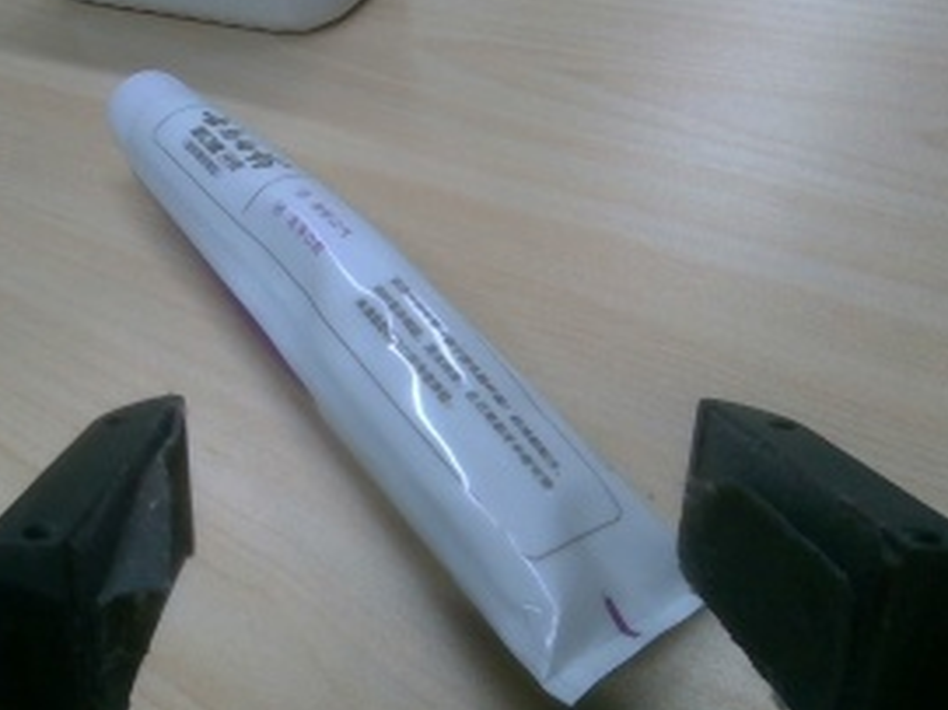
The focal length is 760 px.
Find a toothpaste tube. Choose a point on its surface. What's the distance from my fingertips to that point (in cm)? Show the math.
Where the fingertips would meet: pixel (426, 435), depth ≈ 11.2 cm
Toothpaste tube: pixel (393, 348), depth ≈ 13.8 cm
Ahead = object depth - fingertip depth = 13.8 - 11.2 = 2.6 cm
Right of the fingertips ≈ -0.4 cm
Down from the fingertips ≈ -1.4 cm
Straight-line distance = √(ahead² + right² + down²) = √(2.6² + (-0.4)² + (-1.4)²) = 3.0 cm
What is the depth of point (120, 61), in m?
0.278
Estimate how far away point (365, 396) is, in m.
0.138
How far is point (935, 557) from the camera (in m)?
0.063
